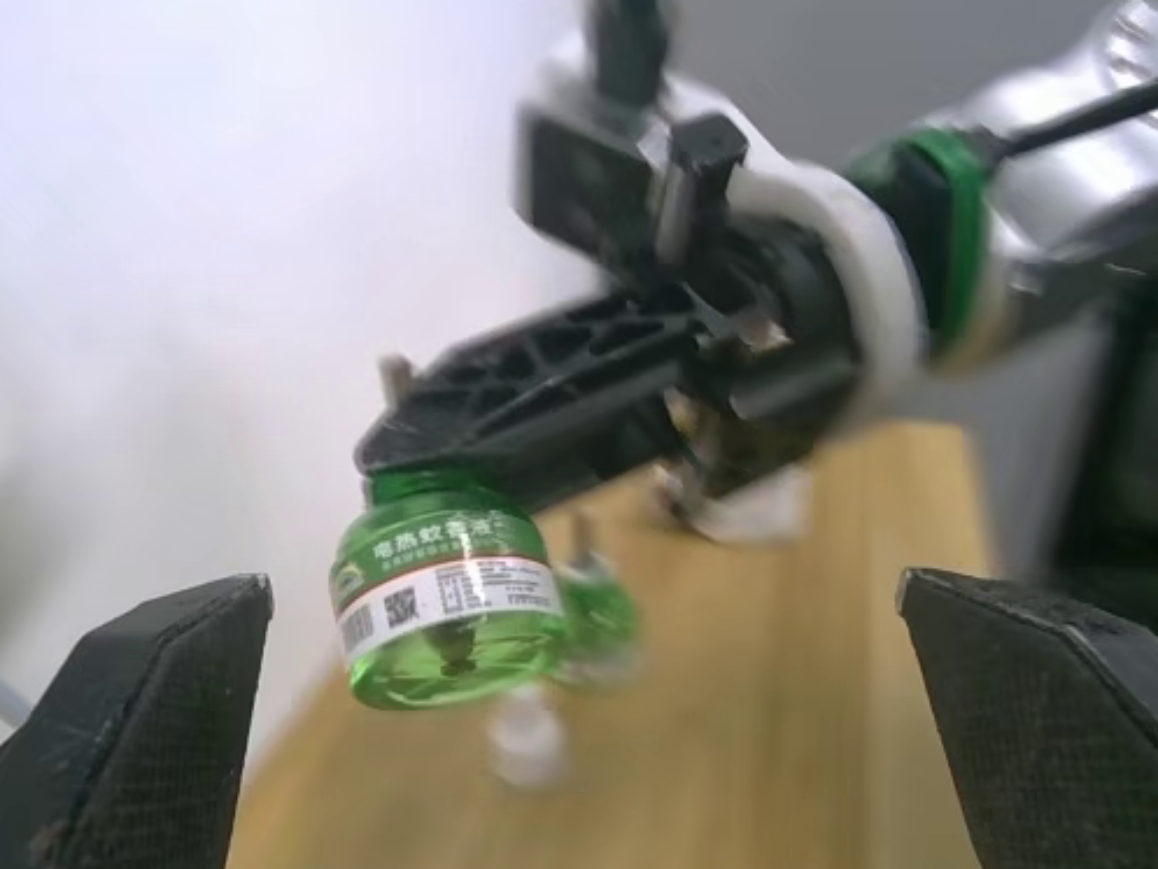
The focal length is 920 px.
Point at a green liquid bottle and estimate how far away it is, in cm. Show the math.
Position in the image: (446, 588)
Endpoints: (422, 472), (466, 700)
Apparent span = √((466 - 422)² + (700 - 472)²) = 232 px
Physical span ≈ 4.4 cm
Distance = focal length · physical span / apparent span = 920 · 4.4 / 232 = 17.4 cm
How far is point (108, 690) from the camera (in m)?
0.07
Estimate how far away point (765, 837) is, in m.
0.32
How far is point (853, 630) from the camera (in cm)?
41.2
